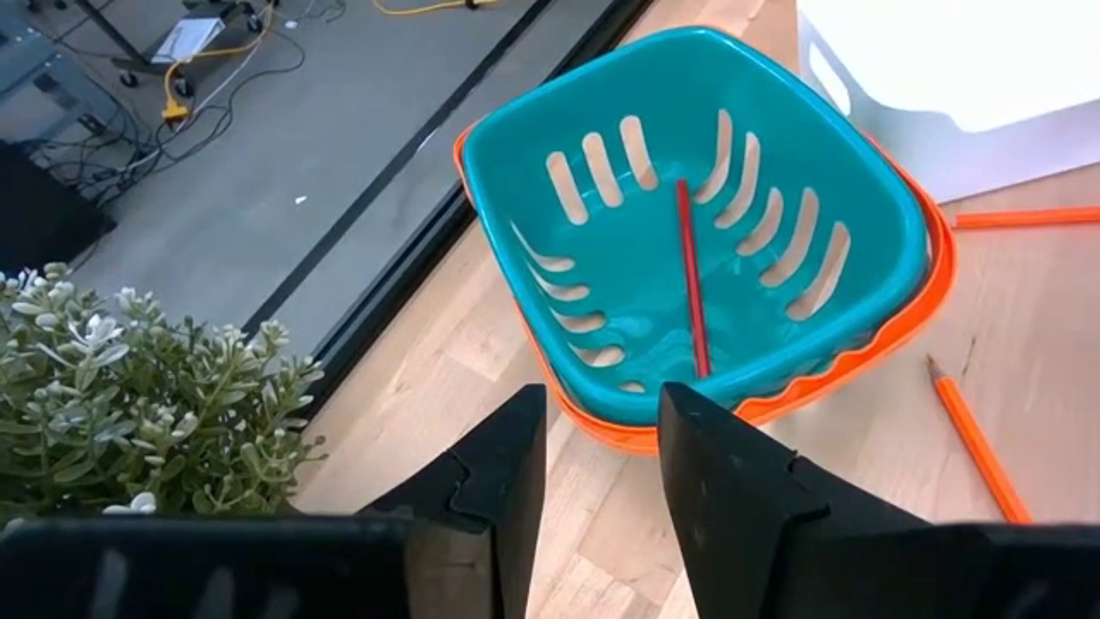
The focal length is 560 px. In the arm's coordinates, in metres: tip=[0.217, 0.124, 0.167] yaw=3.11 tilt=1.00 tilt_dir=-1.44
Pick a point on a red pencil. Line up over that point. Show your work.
Red pencil: pixel (681, 183)
Going straight down, the gripper lands at: (680, 587)
Offset right in the image ≈ 0.034 m
Offset up in the image ≈ 0.244 m
Image right, in the arm's axes = (cos(yaw), sin(yaw)) = (cos(3.11), sin(3.11)) = (-1.000, 0.032)
Image up, in the arm's axes = (-sin(yaw), cos(yaw)) = (-0.032, -1.000)
Move = offset right × image right + offset up × image up = 0.034 × (-1.000, 0.032) + 0.244 × (-0.032, -1.000) = (-0.042, -0.243) m
New position = tip + move = (0.217, 0.124) + (-0.042, -0.243) = (0.175, -0.119) m
Distance to move = √((-0.042)² + (-0.243)²) = 0.247 m
Lined up already (within 0.02 m)? 0.247 ≥ 0.02, so no
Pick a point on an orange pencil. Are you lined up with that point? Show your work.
Orange pencil: pixel (994, 475)
Going straight down, the gripper lands at: (680, 587)
Offset right in the image ≈ 0.140 m
Offset up in the image ≈ 0.035 m
Image right, in the arm's axes = (cos(yaw), sin(yaw)) = (cos(3.11), sin(3.11)) = (-1.000, 0.032)
Image up, in the arm's axes = (-sin(yaw), cos(yaw)) = (-0.032, -1.000)
Move = offset right × image right + offset up × image up = 0.140 × (-1.000, 0.032) + 0.035 × (-0.032, -1.000) = (-0.141, -0.031) m
New position = tip + move = (0.217, 0.124) + (-0.141, -0.031) = (0.076, 0.093) m
Distance to move = √((-0.141)² + (-0.031)²) = 0.144 m
Lined up (within 0.02 m)? 0.144 ≥ 0.02, so no
